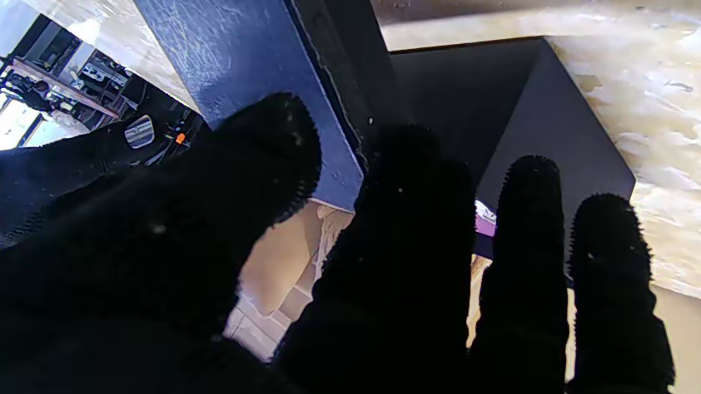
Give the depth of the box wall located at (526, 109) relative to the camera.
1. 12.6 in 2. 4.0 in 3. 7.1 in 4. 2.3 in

3. 7.1 in

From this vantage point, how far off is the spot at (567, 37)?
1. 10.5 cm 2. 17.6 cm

2. 17.6 cm

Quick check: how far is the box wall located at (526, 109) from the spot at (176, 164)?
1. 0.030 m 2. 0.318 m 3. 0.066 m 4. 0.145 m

4. 0.145 m

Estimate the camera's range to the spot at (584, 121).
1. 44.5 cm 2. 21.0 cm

2. 21.0 cm

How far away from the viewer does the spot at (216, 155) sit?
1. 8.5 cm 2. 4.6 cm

1. 8.5 cm

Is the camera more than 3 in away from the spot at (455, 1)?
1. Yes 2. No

1. Yes

